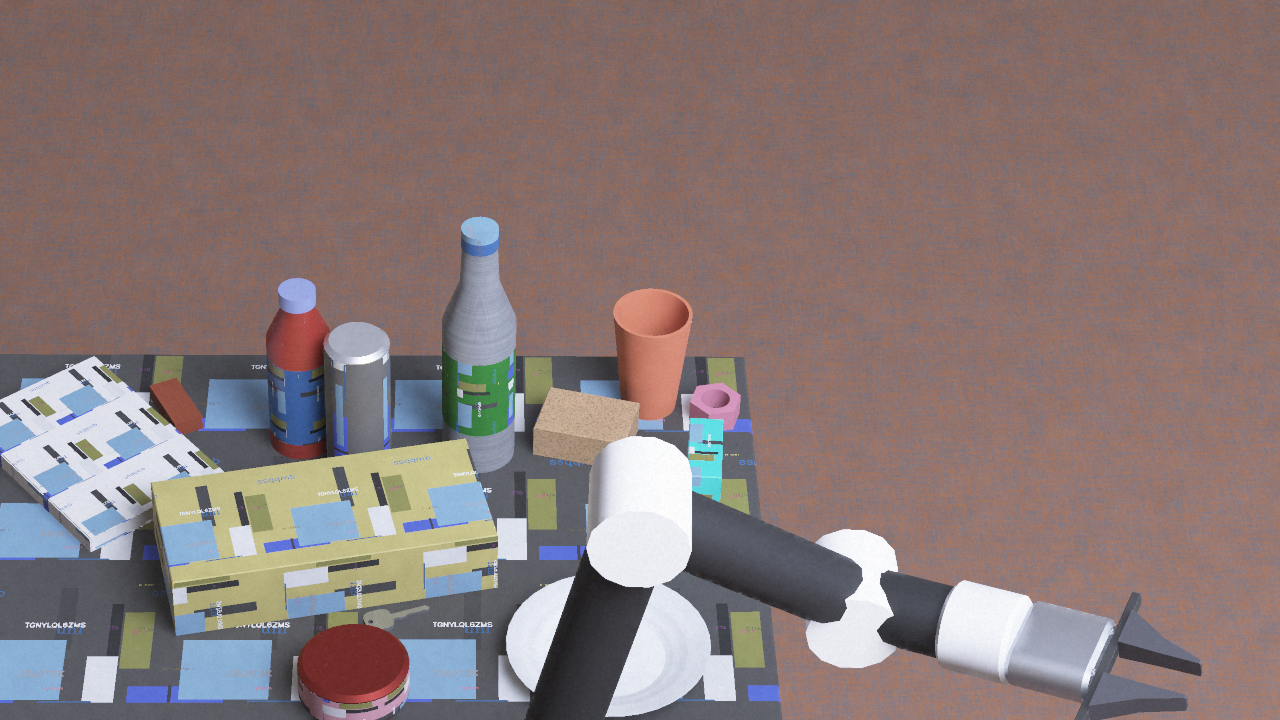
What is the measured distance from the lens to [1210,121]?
4.157m

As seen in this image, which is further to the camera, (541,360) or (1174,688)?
(1174,688)

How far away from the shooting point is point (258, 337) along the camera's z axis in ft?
12.258

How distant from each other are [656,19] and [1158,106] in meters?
0.681

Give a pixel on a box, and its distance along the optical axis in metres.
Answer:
(581, 425), 2.637 metres

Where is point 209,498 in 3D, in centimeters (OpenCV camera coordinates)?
(-34.0, 10.9, 250.9)

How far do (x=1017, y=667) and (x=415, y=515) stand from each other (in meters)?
0.643

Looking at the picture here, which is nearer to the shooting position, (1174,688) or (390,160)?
(1174,688)

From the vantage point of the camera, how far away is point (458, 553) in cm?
249.1

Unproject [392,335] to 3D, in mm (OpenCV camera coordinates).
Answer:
(-292, -29, 3749)

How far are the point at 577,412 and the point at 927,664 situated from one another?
84.0 cm

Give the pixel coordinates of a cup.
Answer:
[651,348]

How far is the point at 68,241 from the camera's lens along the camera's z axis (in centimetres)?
386.5

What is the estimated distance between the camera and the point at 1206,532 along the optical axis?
11.599 feet

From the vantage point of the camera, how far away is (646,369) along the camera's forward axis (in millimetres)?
2649

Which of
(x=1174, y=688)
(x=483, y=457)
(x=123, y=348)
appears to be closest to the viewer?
(x=483, y=457)

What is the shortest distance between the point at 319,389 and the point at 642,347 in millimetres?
268

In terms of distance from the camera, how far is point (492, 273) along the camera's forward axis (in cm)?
252.3

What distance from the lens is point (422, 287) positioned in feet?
12.538
